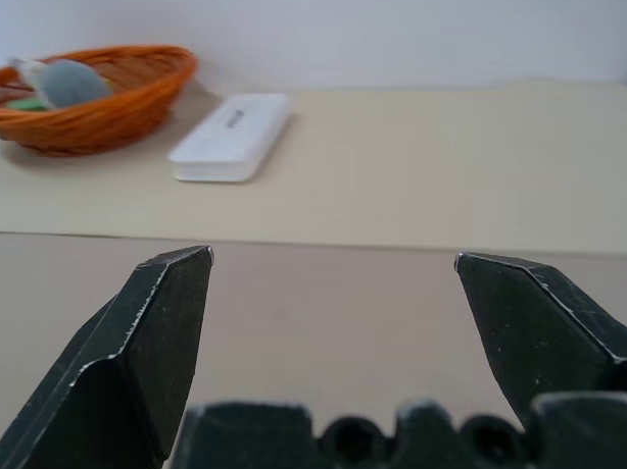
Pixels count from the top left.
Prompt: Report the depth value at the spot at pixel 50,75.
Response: I'd estimate 47 cm.

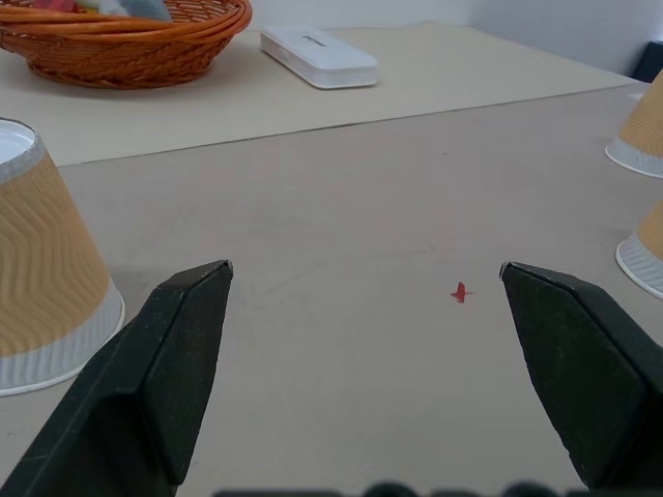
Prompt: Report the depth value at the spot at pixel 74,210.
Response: I'd estimate 17 cm.

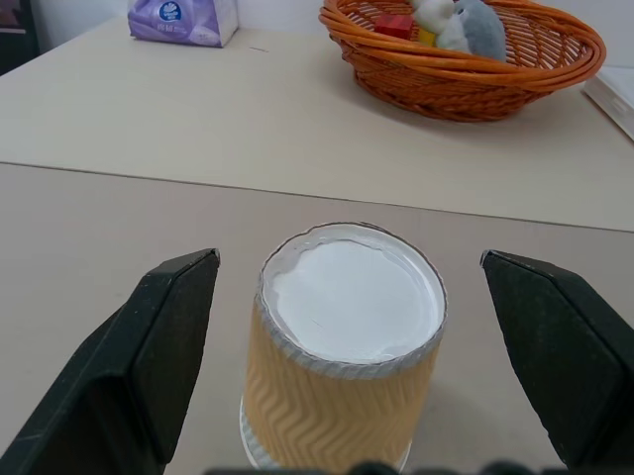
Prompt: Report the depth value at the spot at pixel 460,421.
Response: I'd estimate 17 cm.

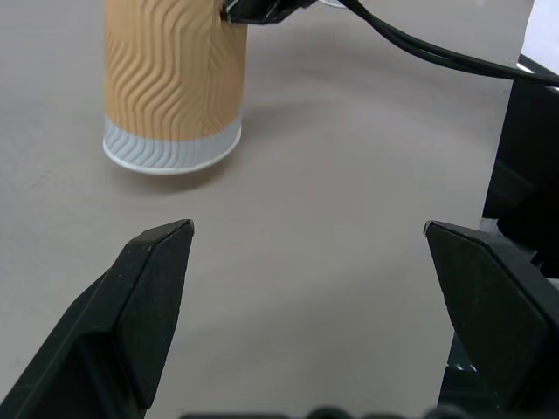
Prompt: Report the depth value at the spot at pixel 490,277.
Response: I'd estimate 7 cm.

